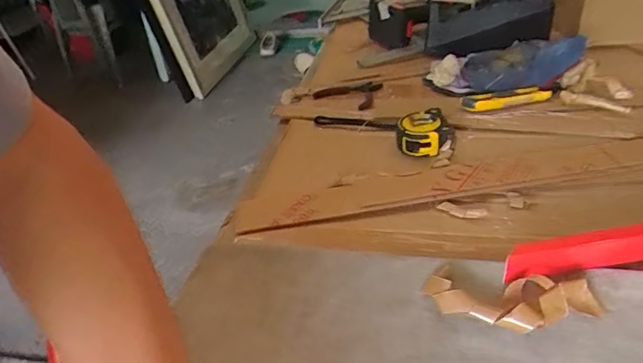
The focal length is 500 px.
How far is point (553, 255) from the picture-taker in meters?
0.430

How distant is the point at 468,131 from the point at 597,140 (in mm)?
151

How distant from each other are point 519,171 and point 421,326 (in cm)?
25.1

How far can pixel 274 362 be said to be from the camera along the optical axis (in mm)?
389

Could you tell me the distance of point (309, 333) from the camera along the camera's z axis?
415 millimetres

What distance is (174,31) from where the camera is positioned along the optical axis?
2.573 meters

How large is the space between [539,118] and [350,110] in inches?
10.20

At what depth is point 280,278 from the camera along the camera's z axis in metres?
0.463

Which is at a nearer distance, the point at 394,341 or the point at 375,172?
the point at 394,341

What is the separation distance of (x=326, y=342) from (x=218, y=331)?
0.298 feet

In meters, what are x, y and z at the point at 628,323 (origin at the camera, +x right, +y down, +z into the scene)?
(0.242, 0.111, 0.392)

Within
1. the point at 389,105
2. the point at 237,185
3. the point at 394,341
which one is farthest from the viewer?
the point at 237,185

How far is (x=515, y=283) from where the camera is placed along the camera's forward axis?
419 millimetres

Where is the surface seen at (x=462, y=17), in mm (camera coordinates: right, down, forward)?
(249, -289, 877)

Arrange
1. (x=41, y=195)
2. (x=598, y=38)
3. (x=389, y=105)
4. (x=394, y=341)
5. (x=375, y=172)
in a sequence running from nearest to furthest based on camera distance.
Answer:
(x=41, y=195)
(x=394, y=341)
(x=375, y=172)
(x=389, y=105)
(x=598, y=38)

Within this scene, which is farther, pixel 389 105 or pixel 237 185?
pixel 237 185

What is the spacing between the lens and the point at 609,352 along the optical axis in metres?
0.372

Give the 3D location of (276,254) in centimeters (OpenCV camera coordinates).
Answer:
(-4.4, 7.2, 49.1)

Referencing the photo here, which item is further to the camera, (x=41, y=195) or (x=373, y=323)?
(x=373, y=323)

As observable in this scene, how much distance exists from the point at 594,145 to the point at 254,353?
468mm

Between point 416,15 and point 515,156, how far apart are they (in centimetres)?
49.9

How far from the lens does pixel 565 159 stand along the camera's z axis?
57.9 cm

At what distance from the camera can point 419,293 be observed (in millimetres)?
433
